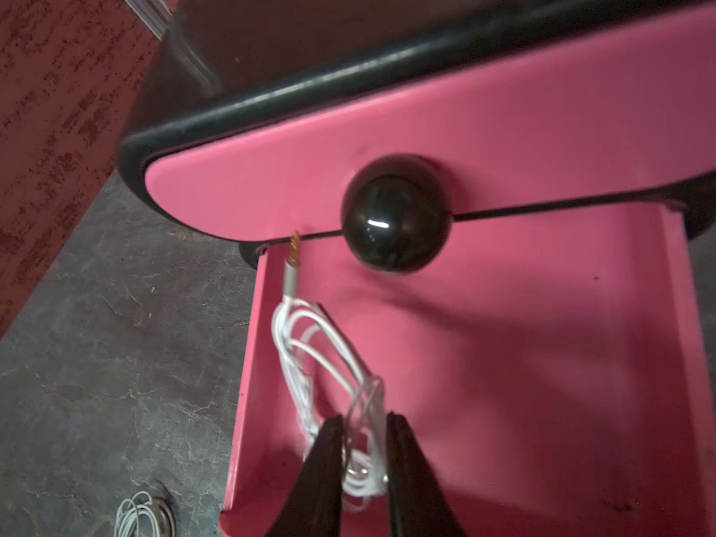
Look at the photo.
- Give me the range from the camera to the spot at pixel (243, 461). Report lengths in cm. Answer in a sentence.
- The z-distance from the camera to the spot at pixel (243, 461) is 14.3 centimeters.
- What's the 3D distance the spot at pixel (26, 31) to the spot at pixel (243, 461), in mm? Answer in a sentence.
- The actual distance between the spot at pixel (26, 31) and the spot at pixel (243, 461) is close to 620 millimeters.
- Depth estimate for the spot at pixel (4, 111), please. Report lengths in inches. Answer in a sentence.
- Looking through the camera, the spot at pixel (4, 111) is about 16.2 inches away.
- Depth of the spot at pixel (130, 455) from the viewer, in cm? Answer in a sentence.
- From the lens, the spot at pixel (130, 455) is about 27.6 centimeters away.
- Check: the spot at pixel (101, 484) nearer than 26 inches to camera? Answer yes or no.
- Yes
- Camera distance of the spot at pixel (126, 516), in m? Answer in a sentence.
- In camera coordinates, the spot at pixel (126, 516) has a depth of 0.250 meters.
